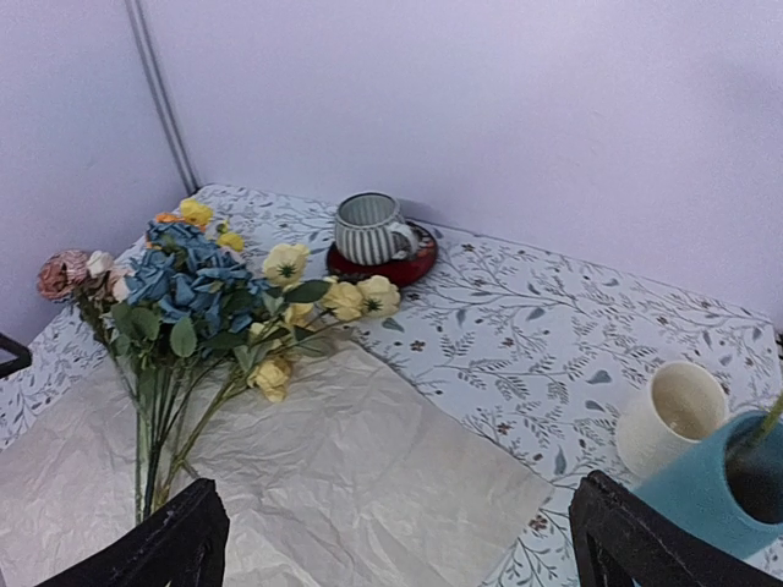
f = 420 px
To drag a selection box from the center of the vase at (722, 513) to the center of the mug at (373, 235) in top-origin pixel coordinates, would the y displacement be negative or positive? Negative
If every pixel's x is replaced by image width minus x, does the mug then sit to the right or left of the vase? Right
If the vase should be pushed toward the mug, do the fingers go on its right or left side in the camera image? Right
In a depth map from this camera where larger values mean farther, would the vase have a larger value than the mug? No
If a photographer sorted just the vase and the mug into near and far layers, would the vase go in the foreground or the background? The foreground
